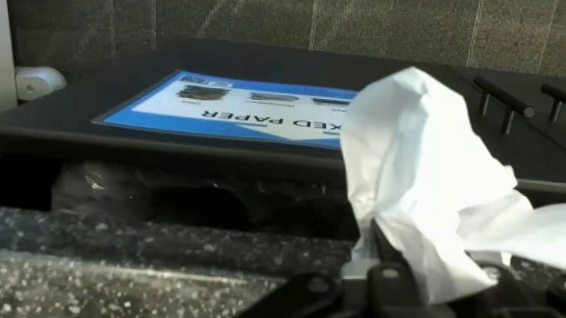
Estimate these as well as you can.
Prompt: How far back from the lens is the spot at pixel column 36, row 288?
Response: 18.8cm.

Prompt: How far into the scene is the spot at pixel column 12, row 27, counting from the camera?
Response: 101.1cm.

Prompt: the spot at pixel column 392, row 305 vs the spot at pixel column 32, row 154, which is further away
Response: The spot at pixel column 32, row 154.

Prompt: As seen in the photo, which lies farther from the camera: the spot at pixel column 498, row 118 or the spot at pixel column 453, row 103?
Response: The spot at pixel column 498, row 118.

Prompt: Using depth, how far is the spot at pixel column 188, row 21 from the spot at pixel column 498, row 118?
Response: 65.0cm.

